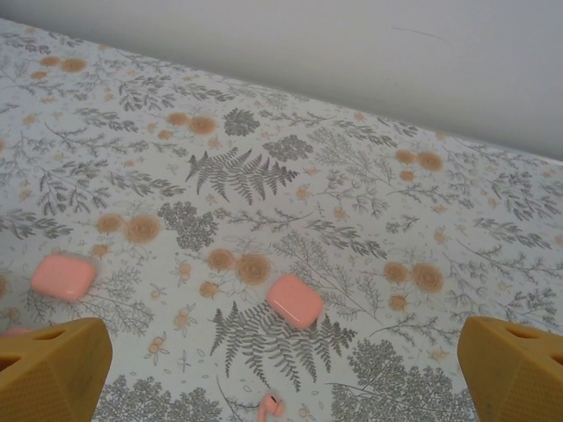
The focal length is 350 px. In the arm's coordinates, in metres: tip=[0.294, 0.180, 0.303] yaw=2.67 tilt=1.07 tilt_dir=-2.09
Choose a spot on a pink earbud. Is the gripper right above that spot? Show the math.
Pink earbud: pixel (270, 406)
Going straight down, the gripper lands at: (259, 416)
Gap right in the image ≈ 0.009 m
Gap up in the image ≈ 0.007 m
Image right, in the arm's axes = (cos(yaw), sin(yaw)) = (cos(2.67), sin(2.67)) = (-0.891, 0.454)
Image up, in the arm's axes = (-sin(yaw), cos(yaw)) = (-0.454, -0.891)
Move = gap right × image right + gap up × image up = 0.009 × (-0.891, 0.454) + 0.007 × (-0.454, -0.891) = (-0.011, -0.002) m
Target = tip + move = (0.294, 0.180) + (-0.011, -0.002) = (0.283, 0.178) m
Distance to move = √((-0.011)² + (-0.002)²) = 0.011 m
Lined up (within 0.02 m)? 0.011 < 0.02, so yes
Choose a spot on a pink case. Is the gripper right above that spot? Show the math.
Pink case: pixel (292, 298)
Going straight down, the gripper lands at: (259, 416)
Gap right in the image ≈ 0.030 m
Gap up in the image ≈ 0.110 m
Image right, in the arm's axes = (cos(yaw), sin(yaw)) = (cos(2.67), sin(2.67)) = (-0.891, 0.454)
Image up, in the arm's axes = (-sin(yaw), cos(yaw)) = (-0.454, -0.891)
Move = gap right × image right + gap up × image up = 0.030 × (-0.891, 0.454) + 0.110 × (-0.454, -0.891) = (-0.077, -0.084) m
Target = tip + move = (0.294, 0.180) + (-0.077, -0.084) = (0.217, 0.096) m
Distance to move = √((-0.077)² + (-0.084)²) = 0.114 m
Lined up (within 0.02 m)? 0.114 ≥ 0.02, so no
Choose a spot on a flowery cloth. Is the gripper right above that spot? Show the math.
Flowery cloth: pixel (202, 185)
Going straight down, the gripper lands at: (259, 416)
Gap right in the image ≈ -0.088 m
Gap up in the image ≈ 0.273 m
Image right, in the arm's axes = (cos(yaw), sin(yaw)) = (cos(2.67), sin(2.67)) = (-0.891, 0.454)
Image up, in the arm's axes = (-sin(yaw), cos(yaw)) = (-0.454, -0.891)
Move = gap right × image right + gap up × image up = -0.088 × (-0.891, 0.454) + 0.273 × (-0.454, -0.891) = (-0.046, -0.283) m
Target = tip + move = (0.294, 0.180) + (-0.046, -0.283) = (0.248, -0.103) m
Distance to move = √((-0.046)² + (-0.283)²) = 0.287 m
Lined up (within 0.02 m)? 0.287 ≥ 0.02, so no
